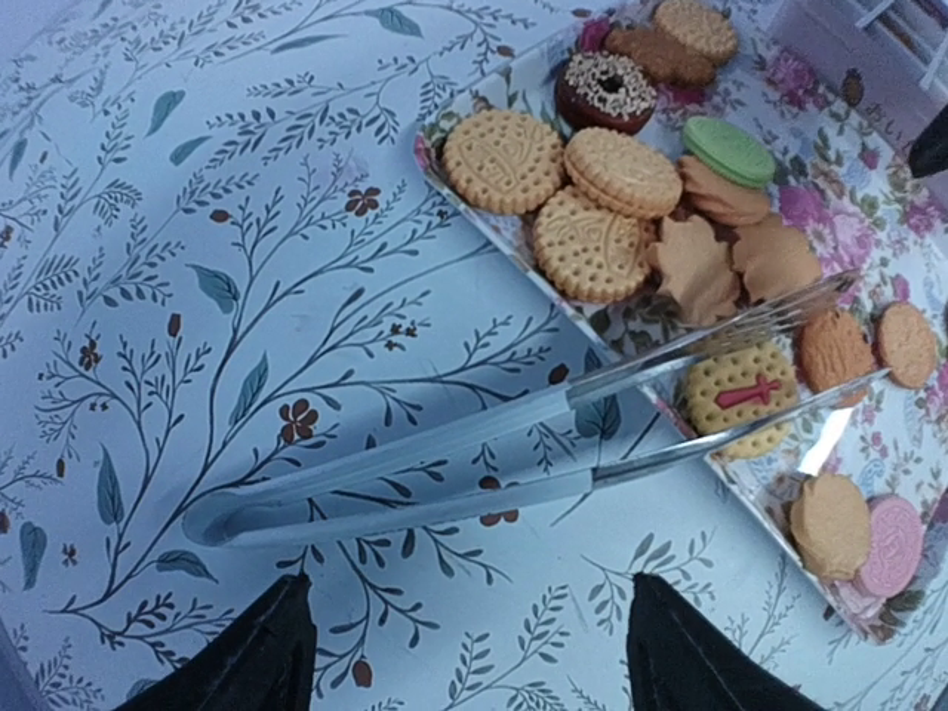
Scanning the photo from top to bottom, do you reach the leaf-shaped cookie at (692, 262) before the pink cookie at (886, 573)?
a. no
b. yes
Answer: b
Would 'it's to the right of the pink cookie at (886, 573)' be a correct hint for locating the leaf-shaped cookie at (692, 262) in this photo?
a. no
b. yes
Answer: a
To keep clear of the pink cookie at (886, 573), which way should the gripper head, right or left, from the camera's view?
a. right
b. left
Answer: b
